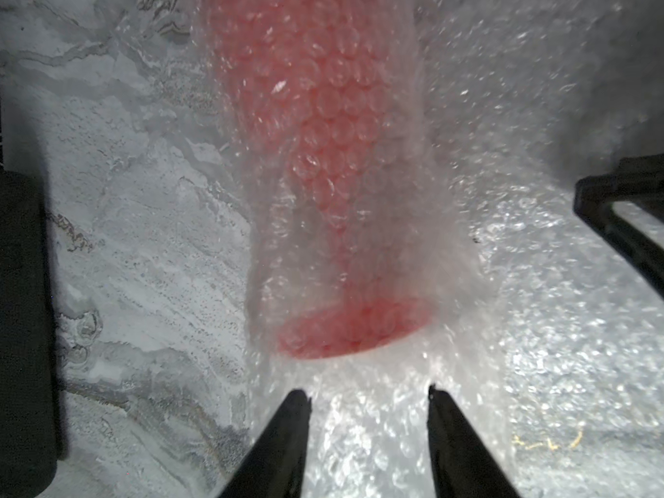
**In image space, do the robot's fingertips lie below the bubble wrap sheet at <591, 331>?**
yes

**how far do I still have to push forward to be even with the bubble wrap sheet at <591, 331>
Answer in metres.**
0.06 m

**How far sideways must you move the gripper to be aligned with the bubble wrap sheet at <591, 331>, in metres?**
right by 0.11 m

